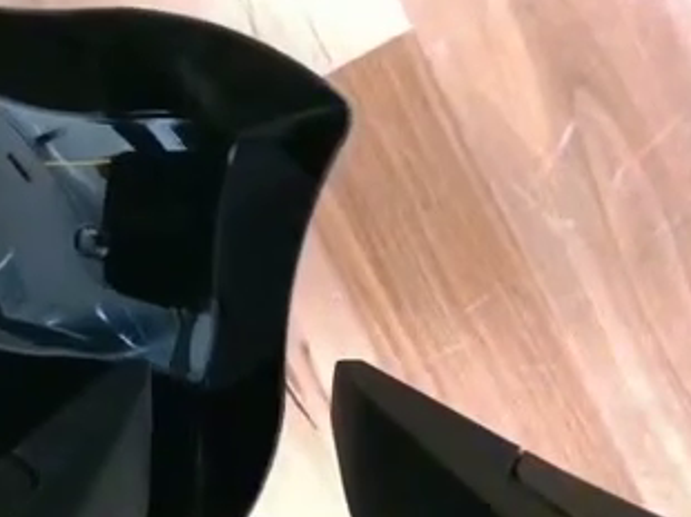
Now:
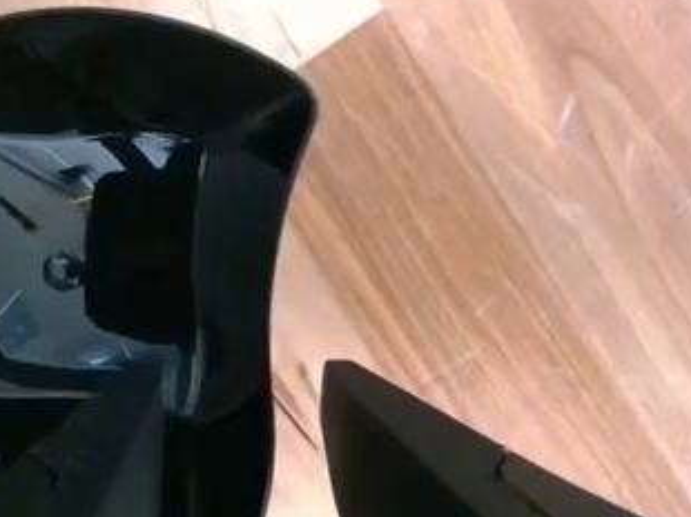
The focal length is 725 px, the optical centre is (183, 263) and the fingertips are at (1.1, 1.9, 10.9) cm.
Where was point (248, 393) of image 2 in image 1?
[258, 362]
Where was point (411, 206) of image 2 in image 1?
[418, 209]
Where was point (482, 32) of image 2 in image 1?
[498, 57]
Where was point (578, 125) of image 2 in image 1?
[575, 150]
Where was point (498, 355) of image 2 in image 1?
[483, 349]
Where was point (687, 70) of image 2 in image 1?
[675, 108]
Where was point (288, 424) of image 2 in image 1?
[290, 399]
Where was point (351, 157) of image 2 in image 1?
[368, 160]
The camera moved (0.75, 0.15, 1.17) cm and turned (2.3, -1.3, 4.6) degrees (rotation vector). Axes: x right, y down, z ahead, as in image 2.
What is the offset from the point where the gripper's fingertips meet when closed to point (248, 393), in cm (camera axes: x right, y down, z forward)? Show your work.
Match in image 1: (258, 362)
Lens distortion: small
With the camera's turn undone = (258, 362) rotated by (-2.3, 1.3, -4.6) degrees = (284, 385)
Disparity in x = 284 − 248 = 36 px
Pixels from centre = 284 − 183 = 101 px
Depth = (focal length × move right − pixels from centre × move ahead) / disparity = (725 × 0.75 − 101 × 1.17) / 36 = (543.75 − 118.17) / 36 = 425.58 / 36 = 11.8 cm
Right of the camera = (x − centre x) × depth / focal length = (248 − 183) × 11.8 / 725 = 1.1 cm
Down from the camera = (y − centre y) × depth / focal length = (393 − 263) × 11.8 / 725 = 2.1 cm
Offset = (right, down, depth) − fingertips = (1.1, 2.1, 11.8) − (1.1, 1.9, 10.9) = (0.0, 0.2, 0.9) cm
Would closing now pinch that exact spot? maybe
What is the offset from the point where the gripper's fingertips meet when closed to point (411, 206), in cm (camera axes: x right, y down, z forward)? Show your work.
Match in image 1: (418, 209)
Lens distortion: small
With the camera's turn undone = (418, 209) rotated by (-2.3, 1.3, -4.6) degrees = (432, 218)
Disparity in x = 432 − 411 = 21 px
Pixels from centre = 432 − 183 = 249 px
Depth = (focal length × move right − pixels from centre × move ahead) / disparity = (725 × 0.75 − 249 × 1.17) / 21 = (543.75 − 291.33) / 21 = 252.42 / 21 = 12.0 cm
Right of the camera = (x − centre x) × depth / focal length = (411 − 183) × 12.0 / 725 = 3.8 cm
Down from the camera = (y − centre y) × depth / focal length = (206 − 263) × 12.0 / 725 = -0.9 cm
Offset = (right, down, depth) − fingertips = (3.8, -0.9, 12.0) − (1.1, 1.9, 10.9) = (2.7, -2.8, 1.1) cm
Would closing now pinch that exact spot? no
